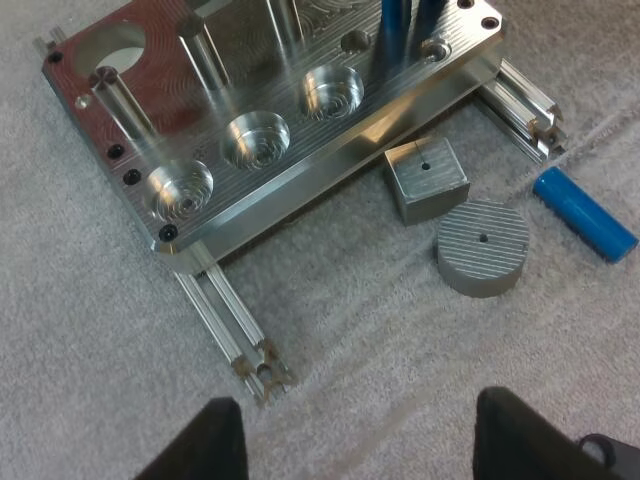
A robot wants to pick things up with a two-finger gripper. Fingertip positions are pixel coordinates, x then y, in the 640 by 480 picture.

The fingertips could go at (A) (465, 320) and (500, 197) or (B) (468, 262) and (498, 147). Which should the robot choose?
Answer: A

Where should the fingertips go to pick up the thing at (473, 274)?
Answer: [[418, 244], [542, 266]]

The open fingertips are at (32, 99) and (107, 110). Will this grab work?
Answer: No

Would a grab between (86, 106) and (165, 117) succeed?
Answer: Yes

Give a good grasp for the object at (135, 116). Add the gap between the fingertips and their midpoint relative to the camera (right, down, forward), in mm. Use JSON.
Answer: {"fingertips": [[97, 130], [155, 93]], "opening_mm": 39, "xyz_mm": [-118, -80, 352]}

